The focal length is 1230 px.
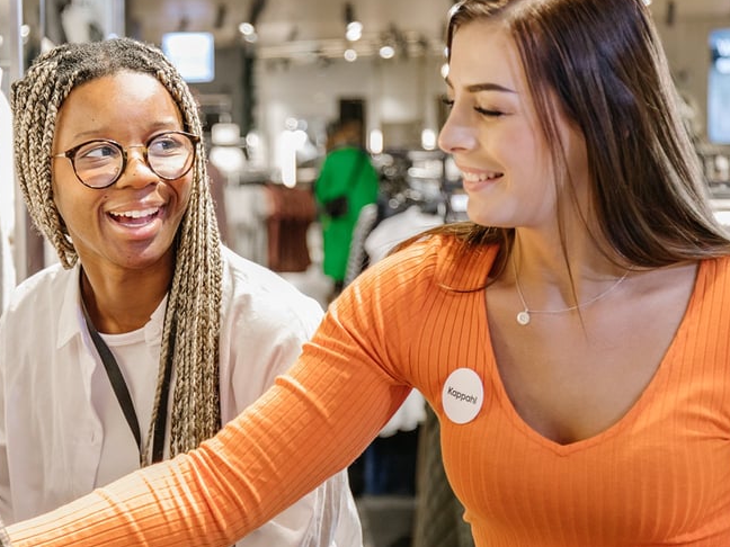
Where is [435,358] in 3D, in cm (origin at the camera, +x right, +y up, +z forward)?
(9, -11, 160)

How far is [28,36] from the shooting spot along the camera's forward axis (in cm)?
263

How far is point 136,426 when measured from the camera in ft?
5.49

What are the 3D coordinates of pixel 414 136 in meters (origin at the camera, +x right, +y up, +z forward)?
(0.54, 1.52, 13.79)

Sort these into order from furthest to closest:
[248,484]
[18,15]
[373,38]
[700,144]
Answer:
[373,38] → [700,144] → [18,15] → [248,484]

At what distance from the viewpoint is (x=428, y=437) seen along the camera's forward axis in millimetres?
3344

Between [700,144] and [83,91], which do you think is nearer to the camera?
[83,91]

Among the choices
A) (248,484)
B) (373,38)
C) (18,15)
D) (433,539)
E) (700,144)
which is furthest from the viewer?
(373,38)

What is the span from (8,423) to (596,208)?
866mm

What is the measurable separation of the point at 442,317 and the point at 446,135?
26cm

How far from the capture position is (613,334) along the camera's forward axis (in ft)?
5.04

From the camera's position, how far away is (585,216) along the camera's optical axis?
1542 mm

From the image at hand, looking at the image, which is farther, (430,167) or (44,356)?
(430,167)

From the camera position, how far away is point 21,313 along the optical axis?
176 cm

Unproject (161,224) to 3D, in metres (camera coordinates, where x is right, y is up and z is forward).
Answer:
(-0.27, 0.07, 1.64)

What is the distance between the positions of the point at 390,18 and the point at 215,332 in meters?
11.3

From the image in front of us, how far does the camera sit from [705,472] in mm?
1483

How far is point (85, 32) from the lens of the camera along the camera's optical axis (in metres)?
3.94

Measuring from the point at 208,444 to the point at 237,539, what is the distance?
0.40 ft

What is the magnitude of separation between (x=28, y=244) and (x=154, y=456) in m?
1.22

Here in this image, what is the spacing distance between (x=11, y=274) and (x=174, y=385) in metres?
1.19

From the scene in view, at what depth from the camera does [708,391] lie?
1488 millimetres

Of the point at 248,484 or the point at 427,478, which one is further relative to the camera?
the point at 427,478
